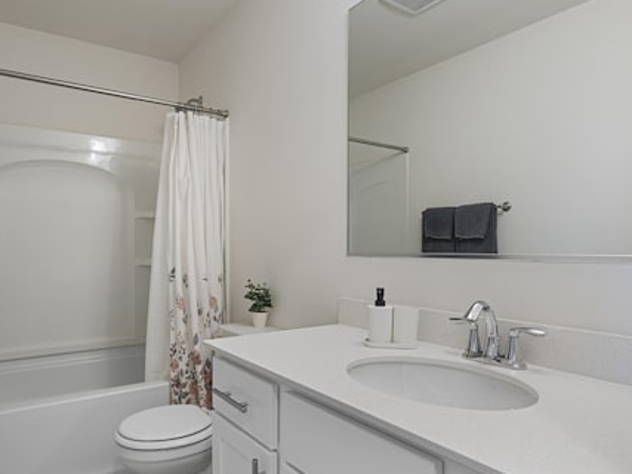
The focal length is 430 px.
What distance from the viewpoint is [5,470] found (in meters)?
1.64

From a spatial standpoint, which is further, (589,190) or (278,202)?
(278,202)

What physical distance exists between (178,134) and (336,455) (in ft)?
6.15

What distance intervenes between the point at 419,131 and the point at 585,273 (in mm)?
635

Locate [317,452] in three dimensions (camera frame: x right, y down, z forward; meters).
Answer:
(0.00, 0.43, 0.87)

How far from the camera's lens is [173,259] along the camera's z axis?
2.15m

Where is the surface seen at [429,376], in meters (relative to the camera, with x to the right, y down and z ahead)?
(0.29, 0.36, 1.15)

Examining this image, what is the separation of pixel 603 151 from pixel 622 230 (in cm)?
18

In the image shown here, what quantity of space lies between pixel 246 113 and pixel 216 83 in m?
0.47

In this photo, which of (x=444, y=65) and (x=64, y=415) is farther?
(x=64, y=415)

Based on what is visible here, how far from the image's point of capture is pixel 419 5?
4.83ft

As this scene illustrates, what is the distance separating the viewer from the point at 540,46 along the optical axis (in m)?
1.18

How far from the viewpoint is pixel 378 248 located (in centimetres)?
154

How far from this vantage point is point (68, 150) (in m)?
2.51

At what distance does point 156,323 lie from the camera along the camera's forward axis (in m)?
2.17

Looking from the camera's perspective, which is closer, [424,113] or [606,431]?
[606,431]

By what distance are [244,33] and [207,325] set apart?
1553 millimetres

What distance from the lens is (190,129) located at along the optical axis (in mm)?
2270

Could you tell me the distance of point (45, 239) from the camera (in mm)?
2489

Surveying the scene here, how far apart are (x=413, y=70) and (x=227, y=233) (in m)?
1.34

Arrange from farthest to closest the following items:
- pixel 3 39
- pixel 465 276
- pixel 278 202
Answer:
pixel 3 39
pixel 278 202
pixel 465 276

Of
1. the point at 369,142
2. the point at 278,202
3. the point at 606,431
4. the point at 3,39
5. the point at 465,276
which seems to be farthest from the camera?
the point at 3,39

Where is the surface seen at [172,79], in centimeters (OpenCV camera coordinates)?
(-107, -116, 312)
